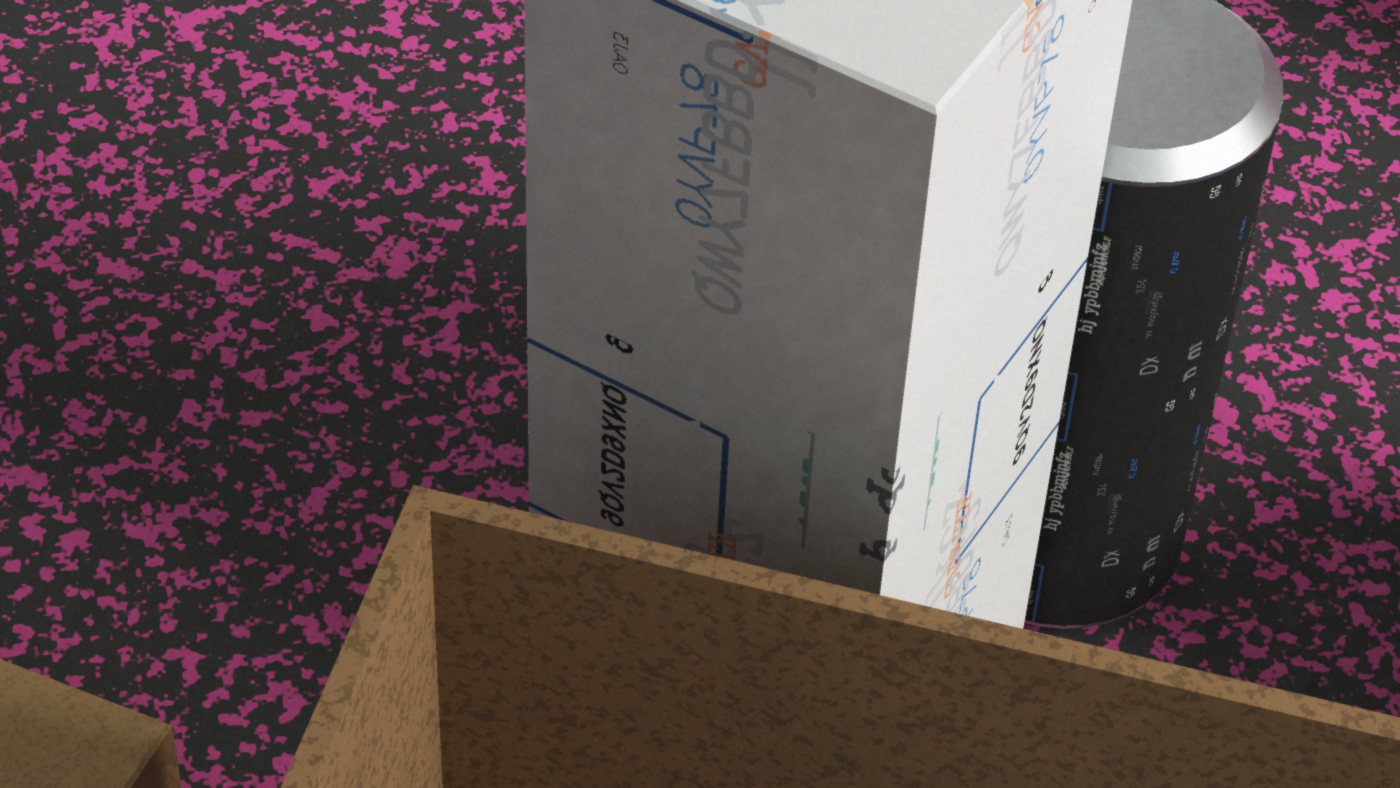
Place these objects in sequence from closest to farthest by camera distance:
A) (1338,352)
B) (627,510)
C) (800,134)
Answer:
(800,134) < (627,510) < (1338,352)

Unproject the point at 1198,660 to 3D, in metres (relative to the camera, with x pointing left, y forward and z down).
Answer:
(-0.100, 0.666, 0.054)

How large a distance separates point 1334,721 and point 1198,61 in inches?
5.26

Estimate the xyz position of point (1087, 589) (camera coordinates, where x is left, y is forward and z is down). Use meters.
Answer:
(-0.077, 0.656, 0.039)

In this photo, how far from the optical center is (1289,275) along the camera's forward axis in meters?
0.738

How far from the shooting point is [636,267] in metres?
0.533

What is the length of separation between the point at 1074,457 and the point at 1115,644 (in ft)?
0.192

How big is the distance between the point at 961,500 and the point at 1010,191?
0.243ft

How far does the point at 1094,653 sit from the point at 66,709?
0.665 ft

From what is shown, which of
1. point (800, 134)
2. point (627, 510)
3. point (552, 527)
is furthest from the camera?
point (627, 510)

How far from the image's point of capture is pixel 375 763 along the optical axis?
0.532 m

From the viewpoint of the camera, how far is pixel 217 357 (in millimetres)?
711

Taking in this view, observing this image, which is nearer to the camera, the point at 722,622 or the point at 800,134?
the point at 800,134

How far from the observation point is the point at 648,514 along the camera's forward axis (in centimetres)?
57.7

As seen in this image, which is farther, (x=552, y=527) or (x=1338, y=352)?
(x=1338, y=352)

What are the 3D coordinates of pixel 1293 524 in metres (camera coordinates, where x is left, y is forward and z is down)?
(-0.123, 0.690, 0.027)

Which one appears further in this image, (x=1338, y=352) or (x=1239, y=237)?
(x=1338, y=352)

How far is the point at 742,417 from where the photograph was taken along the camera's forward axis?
54.3 cm

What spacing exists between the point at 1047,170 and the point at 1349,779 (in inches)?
4.23

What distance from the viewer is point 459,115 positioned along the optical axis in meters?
0.763

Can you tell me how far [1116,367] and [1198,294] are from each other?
0.82 inches

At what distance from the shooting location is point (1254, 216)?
0.597m

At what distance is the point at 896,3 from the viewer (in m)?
0.486
